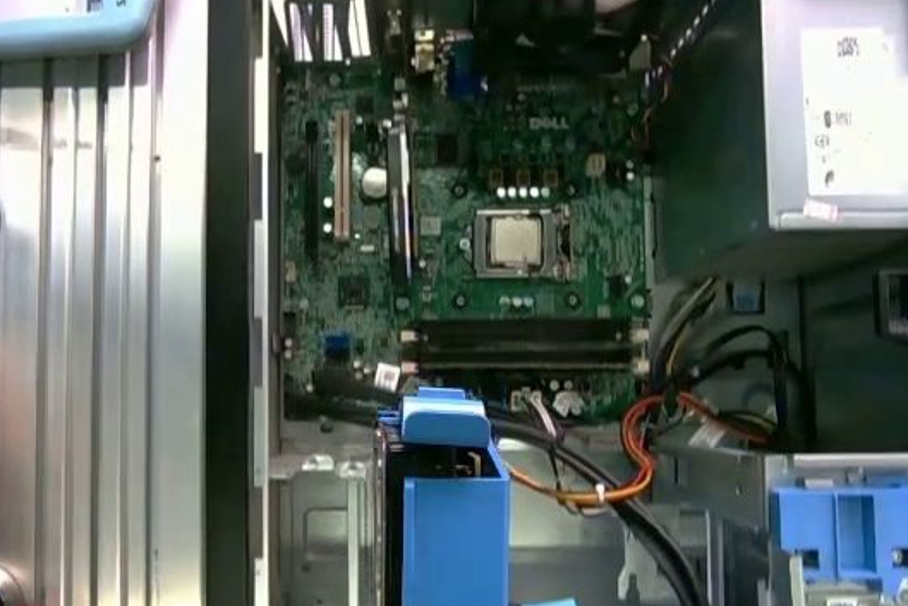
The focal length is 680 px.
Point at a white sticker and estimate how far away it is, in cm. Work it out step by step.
Location: (865, 134)
Opposite edges: (861, 30), (869, 195)
Size in pixels = sqrt((869 - 861)^2 + (195 - 30)^2) = 165 px
Physical size ≈ 7.8 cm
Distance from the camera = focal length * physical size / size in pixels = 680 * 7.8 / 165 = 32.1 cm
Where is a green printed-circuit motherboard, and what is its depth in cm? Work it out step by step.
Location: (526, 175)
Opposite edges: (283, 233), (646, 255)
Size in pixels = sqrt((646 - 283)^2 + (255 - 233)^2) = 364 px
Physical size ≈ 24.5 cm
Distance from the camera = focal length * physical size / size in pixels = 680 * 24.5 / 364 = 45.8 cm
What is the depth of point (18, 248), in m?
0.483
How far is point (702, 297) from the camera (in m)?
0.436
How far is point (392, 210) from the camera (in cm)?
39.1
